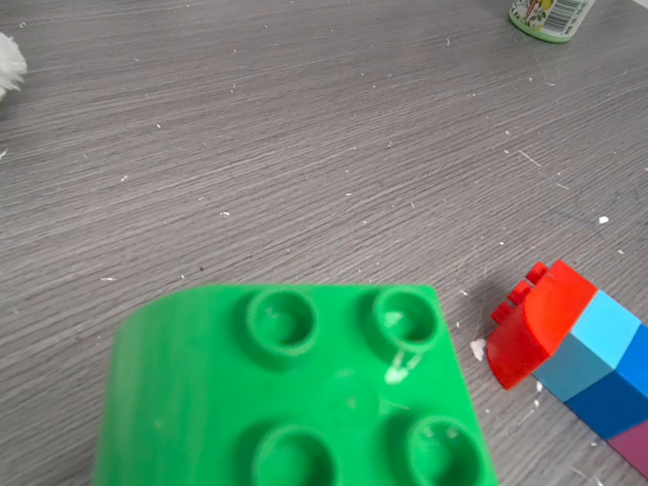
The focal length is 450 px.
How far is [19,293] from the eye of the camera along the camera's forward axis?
0.547 feet

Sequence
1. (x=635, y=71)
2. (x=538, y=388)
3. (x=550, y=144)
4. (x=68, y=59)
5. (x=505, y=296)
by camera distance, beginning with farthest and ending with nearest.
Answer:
1. (x=635, y=71)
2. (x=550, y=144)
3. (x=68, y=59)
4. (x=505, y=296)
5. (x=538, y=388)

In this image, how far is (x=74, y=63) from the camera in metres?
0.261

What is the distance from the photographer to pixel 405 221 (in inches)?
9.55

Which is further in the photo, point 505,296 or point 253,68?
point 253,68

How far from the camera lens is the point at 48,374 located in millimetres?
152

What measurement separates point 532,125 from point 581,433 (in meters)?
0.218

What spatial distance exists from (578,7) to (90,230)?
1.426ft

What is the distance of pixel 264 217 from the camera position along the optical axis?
22.1 centimetres

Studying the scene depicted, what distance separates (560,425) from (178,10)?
33.7cm

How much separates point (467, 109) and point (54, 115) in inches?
10.49

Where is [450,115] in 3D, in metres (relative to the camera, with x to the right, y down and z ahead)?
(0.087, -0.083, 0.319)

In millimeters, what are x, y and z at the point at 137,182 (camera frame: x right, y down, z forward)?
(-93, -28, 216)

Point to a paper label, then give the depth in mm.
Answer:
[550, 7], 416 mm

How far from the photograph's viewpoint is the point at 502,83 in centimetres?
36.7

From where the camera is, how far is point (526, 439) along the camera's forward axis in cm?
18.1

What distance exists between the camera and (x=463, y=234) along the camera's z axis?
0.811ft

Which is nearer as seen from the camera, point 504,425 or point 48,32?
point 504,425
